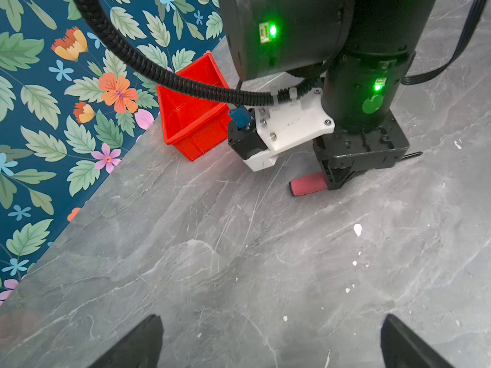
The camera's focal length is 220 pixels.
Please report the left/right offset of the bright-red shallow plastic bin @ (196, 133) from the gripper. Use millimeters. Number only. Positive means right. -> -136
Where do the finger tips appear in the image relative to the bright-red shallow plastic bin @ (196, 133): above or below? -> below
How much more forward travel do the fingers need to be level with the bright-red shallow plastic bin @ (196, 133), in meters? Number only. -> 0.316
